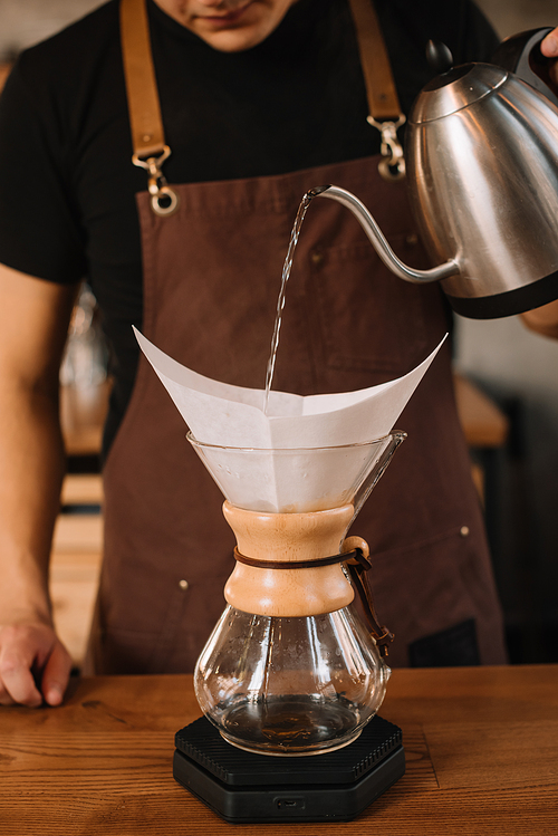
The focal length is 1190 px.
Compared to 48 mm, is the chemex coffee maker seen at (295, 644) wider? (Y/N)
Y

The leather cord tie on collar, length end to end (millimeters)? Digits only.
123

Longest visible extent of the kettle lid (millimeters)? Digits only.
77

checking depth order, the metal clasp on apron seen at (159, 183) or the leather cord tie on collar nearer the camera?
leather cord tie on collar

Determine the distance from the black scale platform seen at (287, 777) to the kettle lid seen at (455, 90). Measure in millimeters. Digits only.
499

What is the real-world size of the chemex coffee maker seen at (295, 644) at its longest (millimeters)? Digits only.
236

